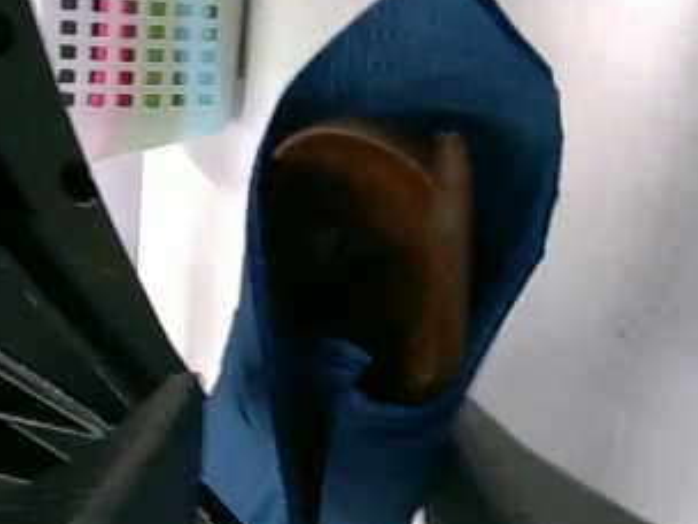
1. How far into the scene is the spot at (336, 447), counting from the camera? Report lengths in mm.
125 millimetres
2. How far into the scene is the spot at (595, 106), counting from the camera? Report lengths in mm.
197 millimetres
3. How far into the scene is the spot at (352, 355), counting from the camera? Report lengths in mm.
126 millimetres
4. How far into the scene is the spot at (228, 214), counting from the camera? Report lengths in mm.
476 millimetres
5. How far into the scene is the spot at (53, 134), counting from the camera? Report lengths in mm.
177 millimetres
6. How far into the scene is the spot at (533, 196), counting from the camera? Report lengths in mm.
113 millimetres
